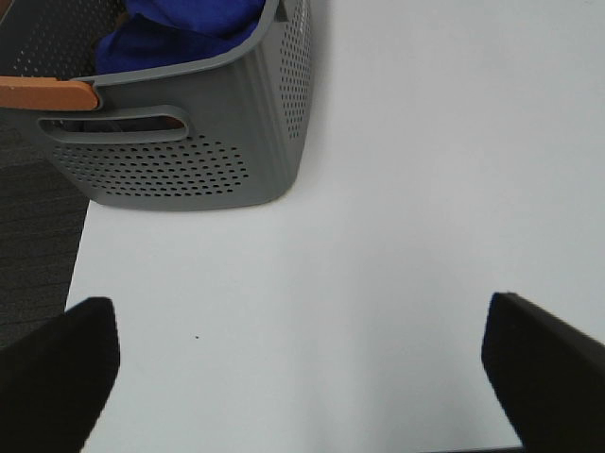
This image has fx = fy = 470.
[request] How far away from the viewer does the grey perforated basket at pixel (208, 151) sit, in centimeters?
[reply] 38.9
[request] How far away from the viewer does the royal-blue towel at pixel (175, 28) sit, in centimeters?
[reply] 47.5
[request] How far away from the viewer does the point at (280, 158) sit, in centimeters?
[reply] 42.7
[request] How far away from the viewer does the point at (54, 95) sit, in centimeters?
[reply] 32.1
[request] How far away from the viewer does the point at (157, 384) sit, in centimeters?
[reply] 38.7
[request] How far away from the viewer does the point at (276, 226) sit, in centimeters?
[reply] 45.5
